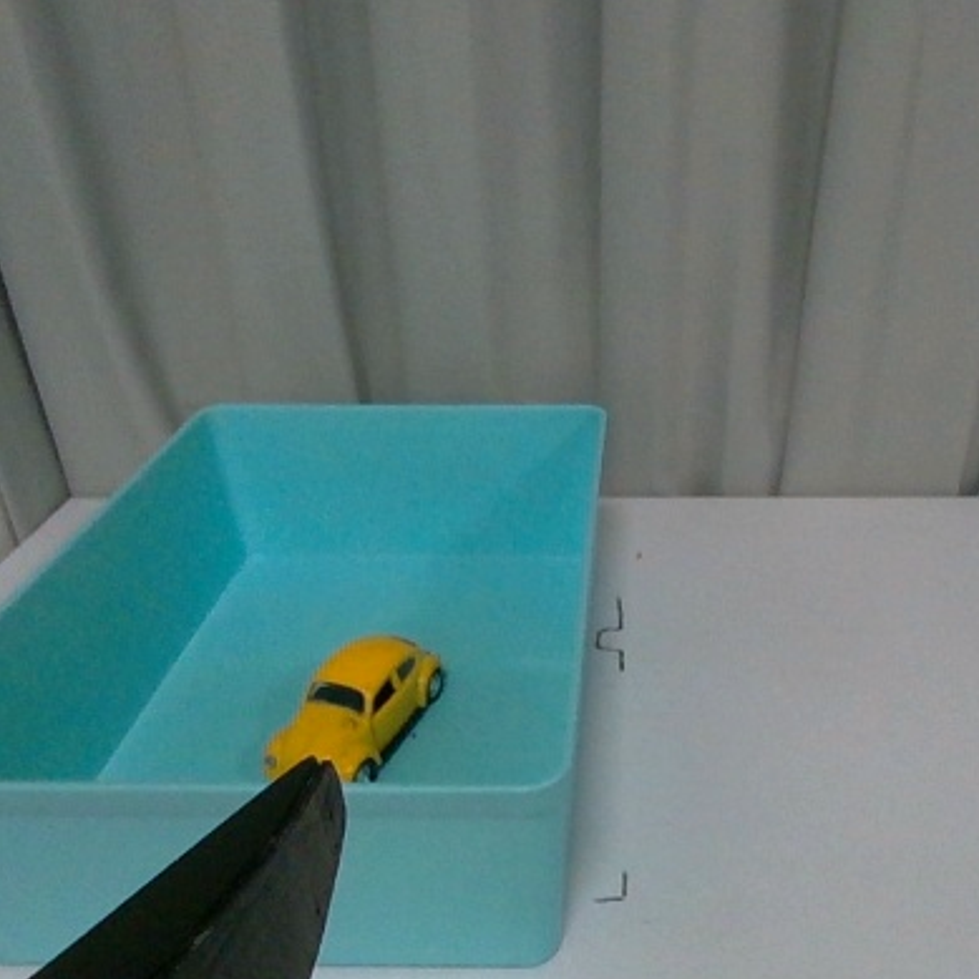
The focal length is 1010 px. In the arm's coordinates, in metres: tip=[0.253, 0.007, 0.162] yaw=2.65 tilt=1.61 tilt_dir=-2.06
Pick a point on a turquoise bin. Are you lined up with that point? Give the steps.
Turquoise bin: pixel (479, 882)
Where the gripper would land, going straight down: below the picture
Offset right in the picture ≈ -0.059 m
Offset up in the picture ≈ 0.170 m
Picture right, in the arm's axes = (cos(yaw), sin(yaw)) = (cos(2.65), sin(2.65)) = (-0.882, 0.472)
Picture up, in the arm's axes = (-sin(yaw), cos(yaw)) = (-0.472, -0.882)
Move = offset right * picture right + offset up * picture up = -0.059 * (-0.882, 0.472) + 0.170 * (-0.472, -0.882) = (-0.028, -0.178) m
Goal = tip + move = (0.253, 0.007) + (-0.028, -0.178) = (0.225, -0.171) m
Distance to move = sqrt((-0.028)^2 + (-0.178)^2) = 0.180 m
Lined up (within 0.02 m)? 0.180 >= 0.02, so no
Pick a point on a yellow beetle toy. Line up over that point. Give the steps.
Yellow beetle toy: pixel (356, 705)
Where the gripper would land, going straight down: below the picture
Offset right in the picture ≈ -0.126 m
Offset up in the picture ≈ 0.269 m
Picture right, in the arm's axes = (cos(yaw), sin(yaw)) = (cos(2.65), sin(2.65)) = (-0.882, 0.472)
Picture up, in the arm's axes = (-sin(yaw), cos(yaw)) = (-0.472, -0.882)
Move = offset right * picture right + offset up * picture up = -0.126 * (-0.882, 0.472) + 0.269 * (-0.472, -0.882) = (-0.016, -0.297) m
Goal = tip + move = (0.253, 0.007) + (-0.016, -0.297) = (0.237, -0.290) m
Distance to move = sqrt((-0.016)^2 + (-0.297)^2) = 0.297 m
Lined up to begin with (within 0.02 m)? 0.297 >= 0.02, so no
